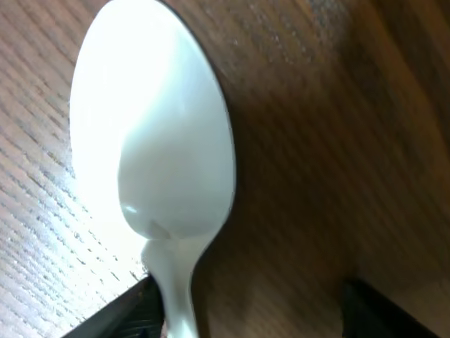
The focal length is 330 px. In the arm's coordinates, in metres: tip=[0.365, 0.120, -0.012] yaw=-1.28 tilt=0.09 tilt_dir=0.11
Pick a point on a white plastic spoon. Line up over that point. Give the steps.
White plastic spoon: pixel (154, 149)
Going straight down, the gripper lands at: (245, 292)
Offset right in the image ≈ -0.022 m
Offset up in the image ≈ 0.044 m
Image right, in the arm's axes = (cos(yaw), sin(yaw)) = (cos(-1.28), sin(-1.28)) = (0.287, -0.958)
Image up, in the arm's axes = (-sin(yaw), cos(yaw)) = (0.958, 0.287)
Move = offset right × image right + offset up × image up = -0.022 × (0.287, -0.958) + 0.044 × (0.958, 0.287) = (0.036, 0.034) m
Target = tip + move = (0.365, 0.120) + (0.036, 0.034) = (0.401, 0.154) m
Length of the move = √(0.036² + 0.034²) = 0.050 m
Already lined up (within 0.02 m)? 0.050 ≥ 0.02, so no
